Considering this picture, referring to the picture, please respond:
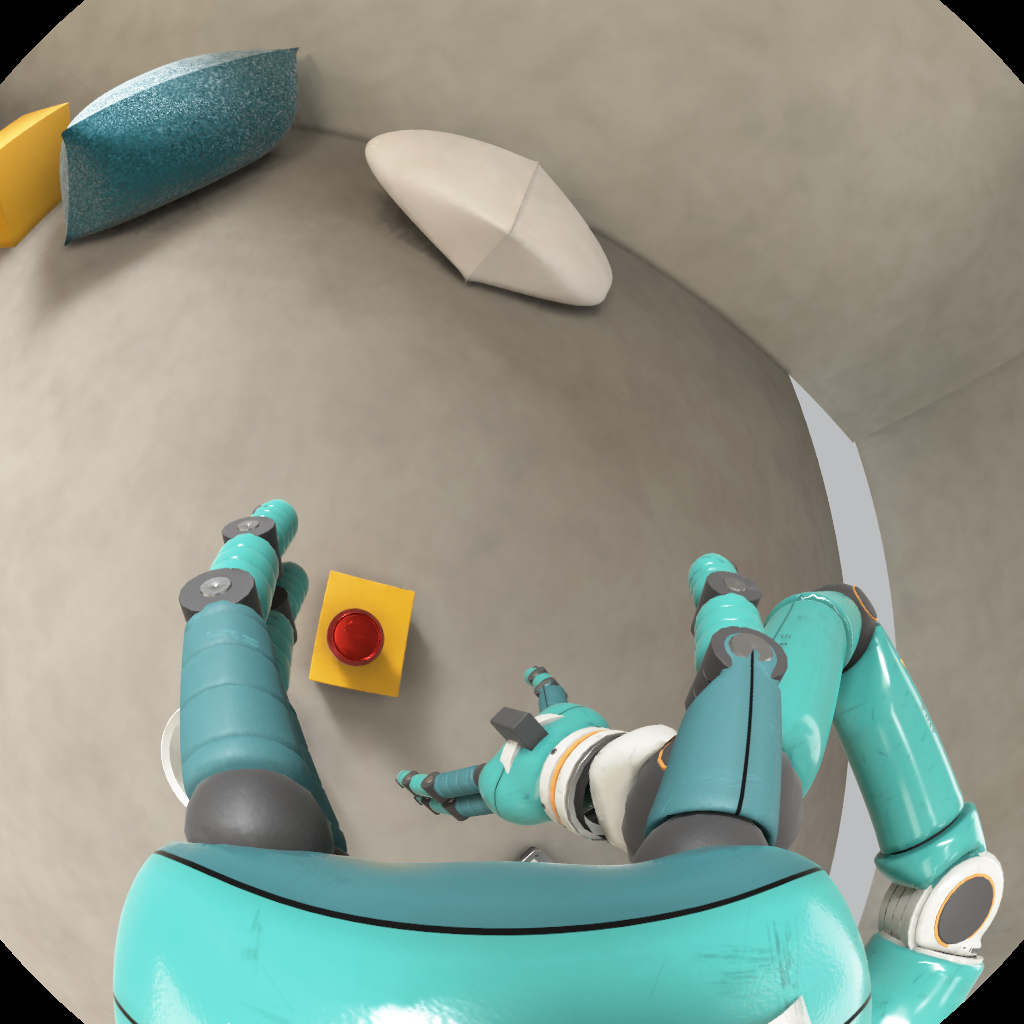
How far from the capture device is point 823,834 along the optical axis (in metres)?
1.039

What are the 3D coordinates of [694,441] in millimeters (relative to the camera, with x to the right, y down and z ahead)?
(605, -234, 1227)

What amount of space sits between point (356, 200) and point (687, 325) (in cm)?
141.4

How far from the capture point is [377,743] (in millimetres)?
559

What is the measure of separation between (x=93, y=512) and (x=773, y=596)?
6.099ft

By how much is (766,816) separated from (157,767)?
2.543 ft

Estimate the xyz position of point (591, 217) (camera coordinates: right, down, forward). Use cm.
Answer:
(35.3, -130.8, 142.9)

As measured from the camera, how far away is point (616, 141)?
1062mm

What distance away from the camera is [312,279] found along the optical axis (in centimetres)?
76.9

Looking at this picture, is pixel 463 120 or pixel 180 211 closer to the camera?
pixel 180 211

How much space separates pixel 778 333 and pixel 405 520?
2378 mm

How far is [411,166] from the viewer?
0.762m

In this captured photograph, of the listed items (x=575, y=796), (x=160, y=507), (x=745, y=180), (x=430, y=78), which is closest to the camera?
(x=575, y=796)

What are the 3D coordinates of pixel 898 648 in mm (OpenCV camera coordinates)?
(3160, 1116, 2061)

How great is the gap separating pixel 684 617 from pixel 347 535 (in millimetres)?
825

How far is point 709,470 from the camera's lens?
121.7 cm

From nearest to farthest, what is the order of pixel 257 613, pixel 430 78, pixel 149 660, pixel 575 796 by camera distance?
pixel 257 613, pixel 575 796, pixel 149 660, pixel 430 78

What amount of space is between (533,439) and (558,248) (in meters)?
0.587

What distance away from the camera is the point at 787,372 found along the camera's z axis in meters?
2.143

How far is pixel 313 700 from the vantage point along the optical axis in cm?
53.8

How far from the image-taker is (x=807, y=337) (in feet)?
5.992

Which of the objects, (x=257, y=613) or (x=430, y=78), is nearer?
(x=257, y=613)

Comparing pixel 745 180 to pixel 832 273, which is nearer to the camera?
pixel 745 180
